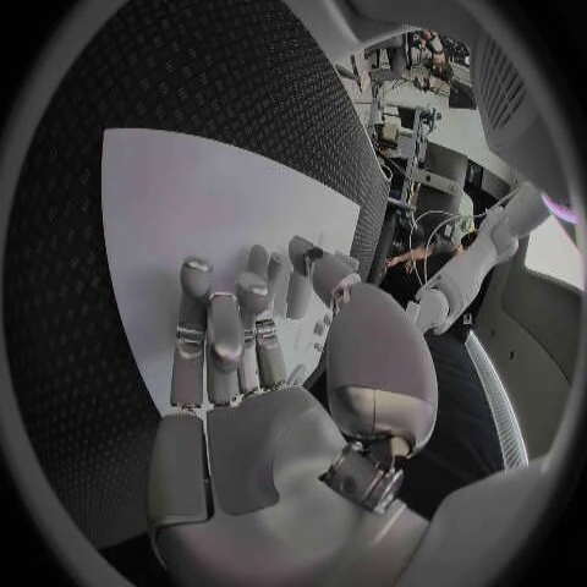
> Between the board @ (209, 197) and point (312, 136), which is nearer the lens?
board @ (209, 197)
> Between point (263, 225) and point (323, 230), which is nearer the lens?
point (263, 225)
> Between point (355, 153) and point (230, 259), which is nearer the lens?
point (230, 259)
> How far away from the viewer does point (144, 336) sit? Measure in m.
0.088
